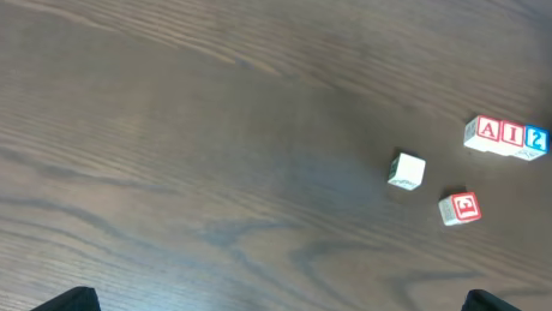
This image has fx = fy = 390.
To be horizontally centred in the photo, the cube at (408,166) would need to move left.
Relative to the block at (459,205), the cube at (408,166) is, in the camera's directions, 2.1 inches left, 1.7 inches up and 0.4 inches forward.
